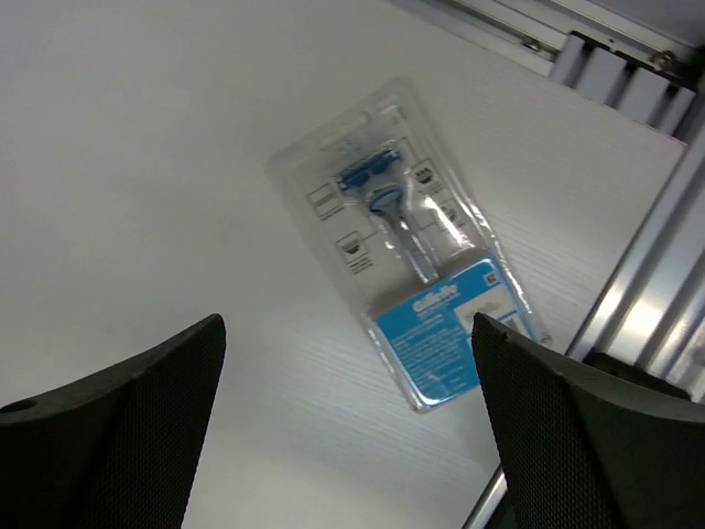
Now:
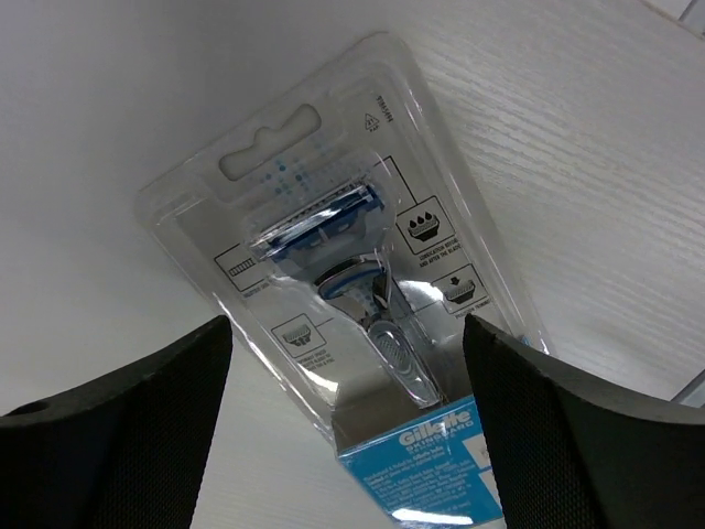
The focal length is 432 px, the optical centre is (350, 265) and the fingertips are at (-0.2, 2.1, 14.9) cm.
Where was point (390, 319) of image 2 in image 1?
[407, 223]
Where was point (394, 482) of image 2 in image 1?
[411, 345]
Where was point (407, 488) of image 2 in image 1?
[419, 351]
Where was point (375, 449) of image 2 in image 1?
[397, 314]
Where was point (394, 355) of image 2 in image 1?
[409, 243]
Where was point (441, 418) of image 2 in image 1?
[439, 290]
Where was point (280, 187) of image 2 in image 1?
[347, 154]
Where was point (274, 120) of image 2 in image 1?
[347, 119]
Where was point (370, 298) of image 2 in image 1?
[396, 208]
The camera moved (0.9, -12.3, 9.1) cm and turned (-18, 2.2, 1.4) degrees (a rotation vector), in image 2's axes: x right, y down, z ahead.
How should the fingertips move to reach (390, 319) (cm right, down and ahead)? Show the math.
Same point in image 1: (407, 223)
Lens distortion: small
Corrected for the turn = (407, 223) rotated by (18, -2.2, -1.4) degrees = (391, 76)
Parallax in y = 76 − 319 = -243 px
Pixels from centre = 76 − 265 = -189 px
Depth = (focal length × move down − pixels from centre × move ahead) / parallax = (432 × (-12.3) − (-189) × 9.1) / (-243) = (-5313.6 − (-1719.9)) / (-243) = -3593.7 / (-243) = 14.8 cm
Right of the camera = (x − centre x) × depth / focal length = (390 − 350) × 14.8 / 432 = 1.4 cm
Down from the camera = (y − centre y) × depth / focal length = (319 − 265) × 14.8 / 432 = 1.9 cm
Offset = (right, down, depth) − fingertips = (1.4, 1.9, 14.8) − (-0.2, 2.1, 14.9) = (1.6, -0.2, -0.1) cm
Would the fingertips close on that exact spot? yes
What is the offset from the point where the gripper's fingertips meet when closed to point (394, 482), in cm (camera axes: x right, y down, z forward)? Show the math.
Same point in image 1: (411, 345)
Lens distortion: small
Corrected for the turn = (411, 345) rotated by (18, -2.2, -1.4) degrees = (394, 207)
Parallax in y = 207 − 482 = -275 px
Pixels from centre = 207 − 265 = -58 px
Depth = (focal length × move down − pixels from centre × move ahead) / parallax = (432 × (-12.3) − (-58) × 9.1) / (-275) = (-5313.6 − (-527.8)) / (-275) = -4785.8 / (-275) = 17.4 cm
Right of the camera = (x − centre x) × depth / focal length = (394 − 350) × 17.4 / 432 = 1.8 cm
Down from the camera = (y − centre y) × depth / focal length = (482 − 265) × 17.4 / 432 = 8.7 cm
Offset = (right, down, depth) − fingertips = (1.8, 8.7, 17.4) − (-0.2, 2.1, 14.9) = (2.0, 6.6, 2.5) cm
Would the fingertips close on that exact spot? no
